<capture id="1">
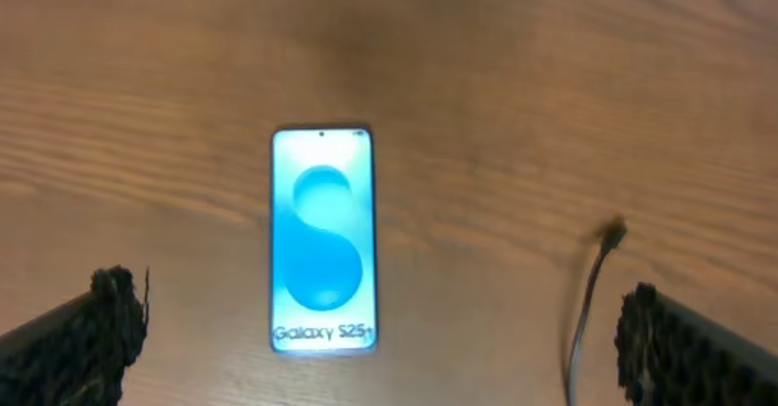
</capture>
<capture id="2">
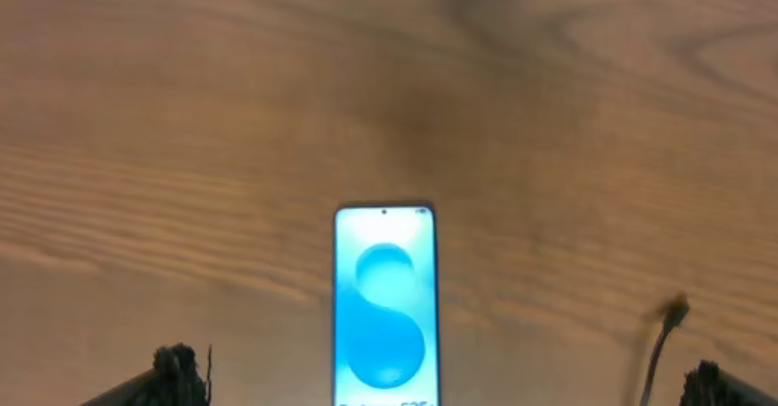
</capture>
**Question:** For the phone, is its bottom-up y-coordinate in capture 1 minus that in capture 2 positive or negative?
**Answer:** positive

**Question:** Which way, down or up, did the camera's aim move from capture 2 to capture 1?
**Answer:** down

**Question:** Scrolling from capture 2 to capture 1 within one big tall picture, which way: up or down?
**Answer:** down

